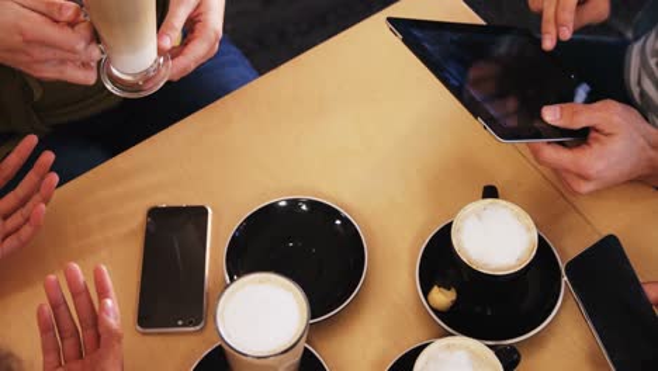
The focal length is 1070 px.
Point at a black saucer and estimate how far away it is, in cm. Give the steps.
Pixel: (302, 250)
Edges: (236, 228), (364, 273)
Size in pixels = sqrt((364 - 236)^2 + (273 - 228)^2) = 136 px
Actual size: about 14.1 cm
Depth = focal length * actual size / size in pixels = 1070 * 14.1 / 136 = 110.9 cm
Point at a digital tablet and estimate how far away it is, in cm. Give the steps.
Pixel: (497, 76)
Edges: (387, 18), (588, 129)
Size in pixels = sqrt((588 - 387)^2 + (129 - 18)^2) = 230 px
Actual size: about 24.7 cm
Depth = focal length * actual size / size in pixels = 1070 * 24.7 / 230 = 114.9 cm
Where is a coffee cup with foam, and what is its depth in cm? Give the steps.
Pixel: (494, 236)
Edges: (453, 224), (536, 250)
Size in pixels = sqrt((536 - 453)^2 + (250 - 224)^2) = 87 px
Actual size: about 8.5 cm
Depth = focal length * actual size / size in pixels = 1070 * 8.5 / 87 = 104.5 cm
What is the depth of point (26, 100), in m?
1.291
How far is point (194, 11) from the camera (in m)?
1.256
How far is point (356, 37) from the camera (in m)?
1.277
